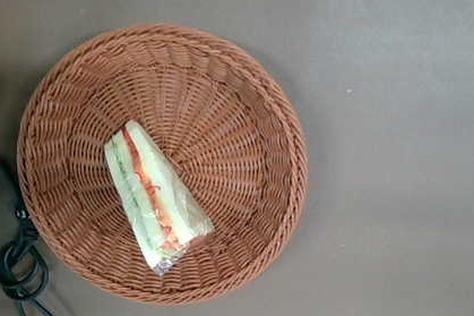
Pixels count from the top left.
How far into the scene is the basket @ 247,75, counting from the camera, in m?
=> The basket @ 247,75 sits about 0.417 m away.
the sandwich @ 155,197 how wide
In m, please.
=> 0.066 m
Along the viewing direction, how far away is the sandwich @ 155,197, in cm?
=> Roughly 41.3 cm.
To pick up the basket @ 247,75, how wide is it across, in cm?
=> Approximately 29.4 cm.
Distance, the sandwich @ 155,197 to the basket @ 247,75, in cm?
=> They're about 14.5 cm apart.
